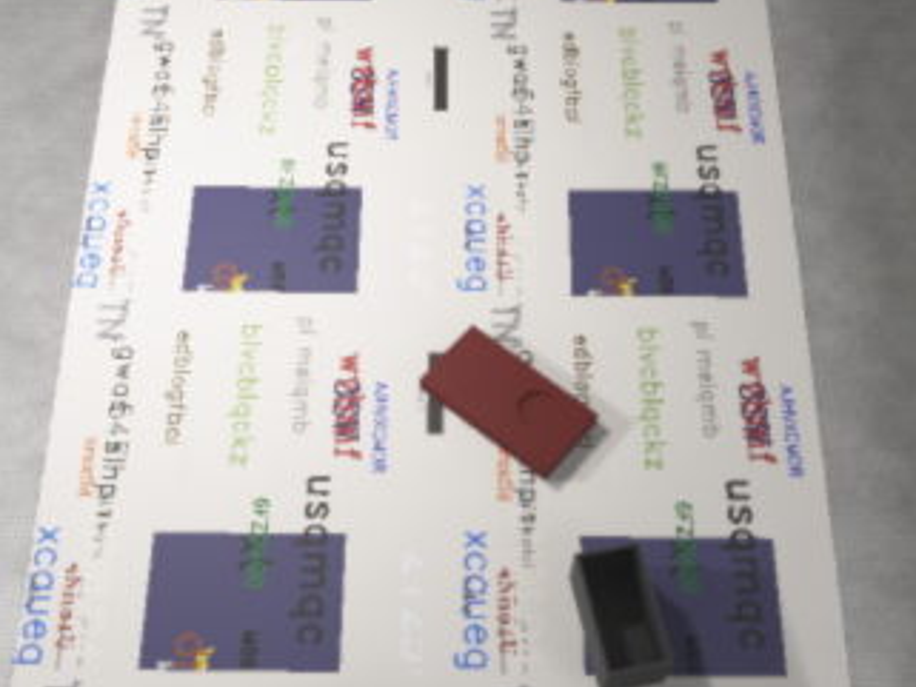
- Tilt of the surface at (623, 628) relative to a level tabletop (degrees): 0 deg
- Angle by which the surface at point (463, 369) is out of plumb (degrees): 90 deg
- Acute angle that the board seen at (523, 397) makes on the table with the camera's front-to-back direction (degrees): 51 deg
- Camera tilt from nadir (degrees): 30 deg
